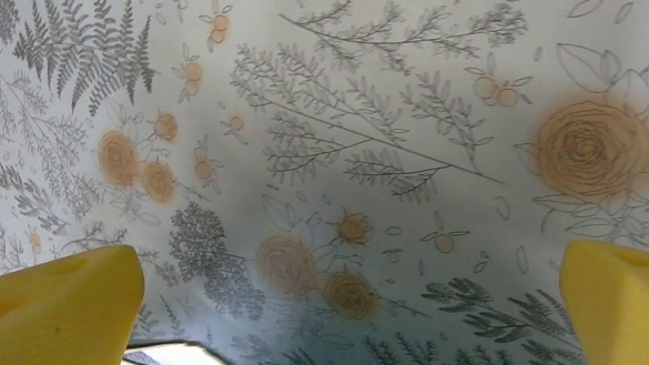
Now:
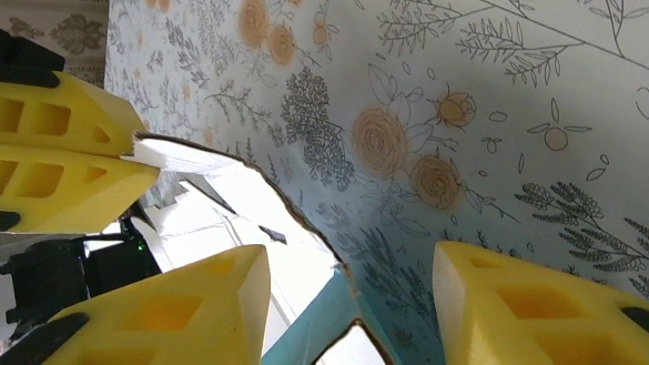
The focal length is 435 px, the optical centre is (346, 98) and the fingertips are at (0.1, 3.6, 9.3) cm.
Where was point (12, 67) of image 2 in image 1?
out of view
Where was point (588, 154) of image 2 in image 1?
[471, 252]
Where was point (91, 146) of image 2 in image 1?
out of view
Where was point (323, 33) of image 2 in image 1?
[207, 168]
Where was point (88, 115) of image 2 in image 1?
out of view
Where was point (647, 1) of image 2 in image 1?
[488, 132]
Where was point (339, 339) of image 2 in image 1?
out of view
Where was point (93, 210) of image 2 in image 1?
out of view
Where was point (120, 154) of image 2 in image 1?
out of view
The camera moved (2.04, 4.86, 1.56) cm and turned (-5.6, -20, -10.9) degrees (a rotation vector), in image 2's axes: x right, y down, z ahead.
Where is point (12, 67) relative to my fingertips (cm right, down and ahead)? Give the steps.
Match in image 1: out of view, so can't triangulate
Depth by eye ≈ 13.7 cm
Right of the camera ≈ -10.7 cm
Down from the camera ≈ -1.0 cm
Offset = (right, down, depth) − fingertips = (-10.7, -1.0, 13.7) − (0.1, 3.6, 9.3) = (-10.8, -4.6, 4.4) cm
Would closing now pinch that exact spot? no
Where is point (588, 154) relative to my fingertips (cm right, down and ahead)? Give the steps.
Match in image 1: (471, 252)
Lens distortion: small
With the camera's turn undone = (471, 252) rotated by (5.6, 20, 10.9) degrees = (618, 266)
Shift in y = 266 − 154 = 112 px
Pixels from centre = 266 − 98 = 168 px
Depth = (focal length × move down − pixels from centre × move ahead) / shift = (435 × 4.86 − 168 × 1.56) / 112 = (2114.1 − 262.08) / 112 = 1852.02 / 112 = 16.5 cm
Right of the camera = (x − centre x) × depth / focal length = (588 − 346) × 16.5 / 435 = 9.2 cm
Down from the camera = (y − centre y) × depth / focal length = (154 − 98) × 16.5 / 435 = 2.1 cm
Offset = (right, down, depth) − fingertips = (9.2, 2.1, 16.5) − (0.1, 3.6, 9.3) = (9.1, -1.5, 7.2) cm
Would closing now pinch that exact spot? no
